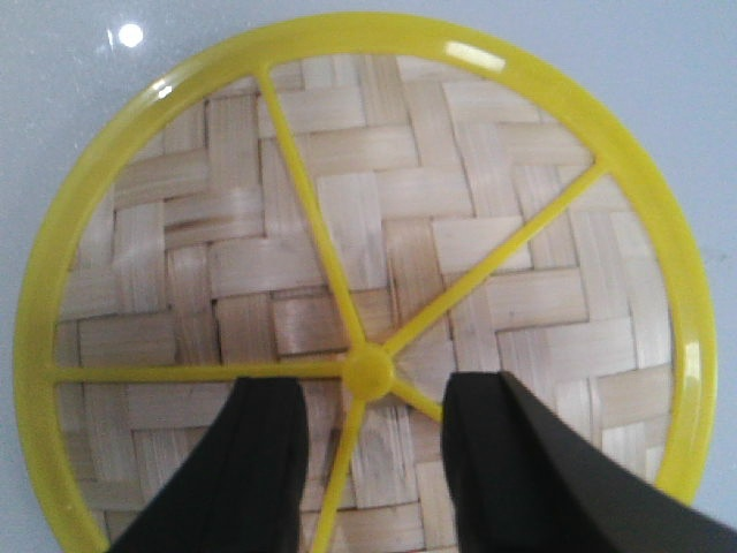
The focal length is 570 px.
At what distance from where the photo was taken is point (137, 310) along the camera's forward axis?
16.7cm

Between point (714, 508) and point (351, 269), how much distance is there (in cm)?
15.4

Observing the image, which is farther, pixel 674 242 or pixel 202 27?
pixel 202 27

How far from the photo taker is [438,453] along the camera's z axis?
159mm

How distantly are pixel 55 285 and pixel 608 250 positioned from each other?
169mm

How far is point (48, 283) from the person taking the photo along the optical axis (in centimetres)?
17.3

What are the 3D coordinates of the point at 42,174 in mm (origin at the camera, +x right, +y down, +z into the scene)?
(-111, -30, 197)

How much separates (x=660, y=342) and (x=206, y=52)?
0.169m

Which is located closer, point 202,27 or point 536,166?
point 536,166

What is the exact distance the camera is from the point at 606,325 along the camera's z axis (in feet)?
0.562

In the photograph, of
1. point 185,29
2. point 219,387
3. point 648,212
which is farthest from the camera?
point 185,29

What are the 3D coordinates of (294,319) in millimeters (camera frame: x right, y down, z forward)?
(-20, 16, 159)

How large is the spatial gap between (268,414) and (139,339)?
86mm

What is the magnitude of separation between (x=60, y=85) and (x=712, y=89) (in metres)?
0.231

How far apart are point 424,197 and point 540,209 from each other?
36 millimetres

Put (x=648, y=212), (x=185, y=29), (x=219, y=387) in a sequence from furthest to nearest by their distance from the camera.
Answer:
(x=185, y=29) → (x=648, y=212) → (x=219, y=387)

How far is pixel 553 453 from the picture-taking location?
0.265 ft

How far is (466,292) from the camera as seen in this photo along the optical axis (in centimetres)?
16.3

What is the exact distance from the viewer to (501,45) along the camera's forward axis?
18.6cm

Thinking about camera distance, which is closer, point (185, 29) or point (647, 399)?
point (647, 399)

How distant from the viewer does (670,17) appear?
0.207 m

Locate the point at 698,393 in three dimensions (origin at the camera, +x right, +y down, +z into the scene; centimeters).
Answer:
(10.4, 4.1, 17.8)

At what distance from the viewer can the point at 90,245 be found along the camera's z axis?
174 mm
